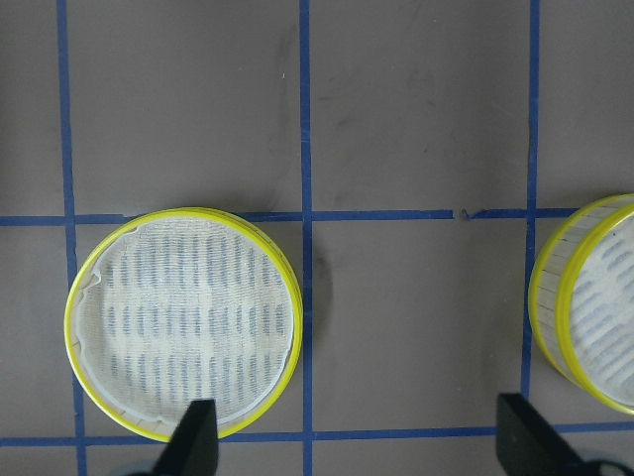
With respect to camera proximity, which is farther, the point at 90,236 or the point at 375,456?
the point at 375,456

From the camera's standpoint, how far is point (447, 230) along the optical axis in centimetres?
48.7

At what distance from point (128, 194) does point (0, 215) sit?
134 mm

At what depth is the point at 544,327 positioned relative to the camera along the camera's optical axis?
0.47 metres

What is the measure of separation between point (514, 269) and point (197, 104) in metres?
0.38

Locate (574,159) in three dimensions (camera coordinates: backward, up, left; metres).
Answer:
(-0.485, 0.080, -0.266)

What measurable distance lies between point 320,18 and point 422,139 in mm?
161

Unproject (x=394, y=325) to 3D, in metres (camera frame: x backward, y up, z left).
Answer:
(-0.493, -0.098, -0.077)

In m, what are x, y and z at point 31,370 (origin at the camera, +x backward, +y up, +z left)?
(-0.483, -0.144, 0.310)

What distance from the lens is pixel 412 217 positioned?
1.585 feet

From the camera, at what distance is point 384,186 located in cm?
48.0

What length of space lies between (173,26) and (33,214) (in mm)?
241

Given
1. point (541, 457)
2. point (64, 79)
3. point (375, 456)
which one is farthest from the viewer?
point (375, 456)

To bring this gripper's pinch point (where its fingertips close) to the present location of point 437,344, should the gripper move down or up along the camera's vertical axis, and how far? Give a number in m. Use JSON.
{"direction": "down", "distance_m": 0.059}

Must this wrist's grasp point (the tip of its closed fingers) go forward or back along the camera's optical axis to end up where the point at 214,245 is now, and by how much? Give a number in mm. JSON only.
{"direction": "forward", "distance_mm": 290}

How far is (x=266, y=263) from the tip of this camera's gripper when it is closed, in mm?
301

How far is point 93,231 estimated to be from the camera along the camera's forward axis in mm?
473

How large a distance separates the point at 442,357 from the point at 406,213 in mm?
162

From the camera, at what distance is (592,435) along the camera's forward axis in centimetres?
51.5

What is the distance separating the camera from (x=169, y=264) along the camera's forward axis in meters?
0.45

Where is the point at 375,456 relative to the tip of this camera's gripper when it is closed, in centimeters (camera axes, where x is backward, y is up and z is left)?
(-34.5, -18.4, -4.8)

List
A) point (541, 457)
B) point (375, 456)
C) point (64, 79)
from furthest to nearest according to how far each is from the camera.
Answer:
1. point (375, 456)
2. point (64, 79)
3. point (541, 457)

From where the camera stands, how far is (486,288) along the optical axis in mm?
495

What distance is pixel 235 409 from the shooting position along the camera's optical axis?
0.46m

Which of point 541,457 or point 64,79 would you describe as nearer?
point 541,457

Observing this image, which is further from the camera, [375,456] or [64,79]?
[375,456]

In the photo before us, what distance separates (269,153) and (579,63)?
0.34 m
